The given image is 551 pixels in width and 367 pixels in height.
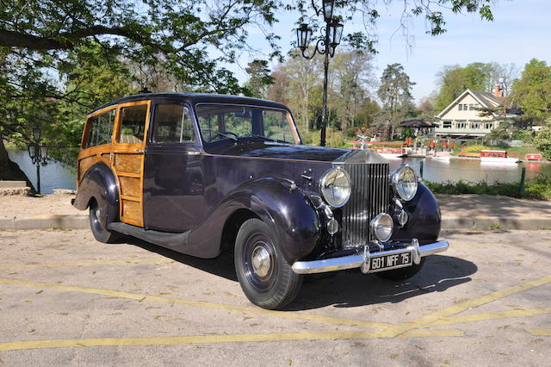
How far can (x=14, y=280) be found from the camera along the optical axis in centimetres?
472

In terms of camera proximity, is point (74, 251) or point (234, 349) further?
point (74, 251)

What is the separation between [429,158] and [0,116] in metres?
35.3

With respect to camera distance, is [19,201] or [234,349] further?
[19,201]

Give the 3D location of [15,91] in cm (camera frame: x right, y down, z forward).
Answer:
(-782, -276, 1377)

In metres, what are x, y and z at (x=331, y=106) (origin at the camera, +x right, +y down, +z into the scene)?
(7.90, -10.79, 64.00)

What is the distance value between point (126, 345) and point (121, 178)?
3.29 m

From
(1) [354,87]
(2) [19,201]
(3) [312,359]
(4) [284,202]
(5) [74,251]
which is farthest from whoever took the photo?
(1) [354,87]

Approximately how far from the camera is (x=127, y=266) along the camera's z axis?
5.39 m

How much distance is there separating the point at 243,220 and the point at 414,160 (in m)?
35.4

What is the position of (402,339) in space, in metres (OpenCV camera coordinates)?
(0.94, 1.16, 3.39)

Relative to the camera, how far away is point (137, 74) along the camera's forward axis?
49.1 ft

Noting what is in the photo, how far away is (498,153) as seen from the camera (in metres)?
40.5

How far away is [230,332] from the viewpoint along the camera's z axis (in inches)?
137

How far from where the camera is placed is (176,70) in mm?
12836

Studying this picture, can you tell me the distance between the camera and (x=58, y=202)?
1000 cm

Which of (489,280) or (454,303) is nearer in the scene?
(454,303)

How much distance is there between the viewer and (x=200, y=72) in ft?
42.9

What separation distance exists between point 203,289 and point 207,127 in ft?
5.86

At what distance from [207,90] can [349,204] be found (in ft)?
33.1

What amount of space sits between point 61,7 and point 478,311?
36.9 feet

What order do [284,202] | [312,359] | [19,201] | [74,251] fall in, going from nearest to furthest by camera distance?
[312,359] < [284,202] < [74,251] < [19,201]

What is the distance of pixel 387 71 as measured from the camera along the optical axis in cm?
7238
